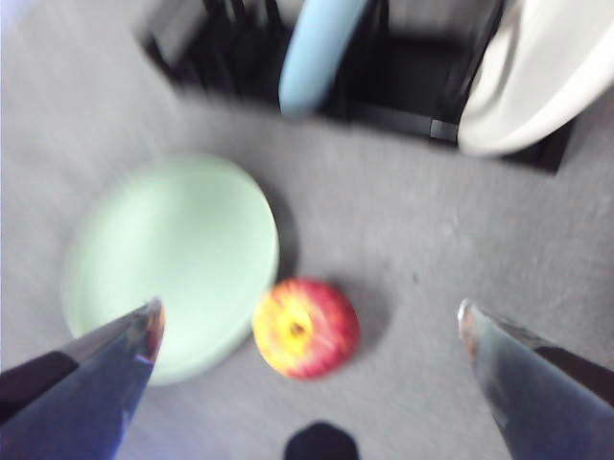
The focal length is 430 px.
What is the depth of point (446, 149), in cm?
37.3
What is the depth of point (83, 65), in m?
0.572
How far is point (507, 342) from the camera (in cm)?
10.7
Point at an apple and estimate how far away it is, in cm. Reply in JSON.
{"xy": [305, 329], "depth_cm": 28.2}
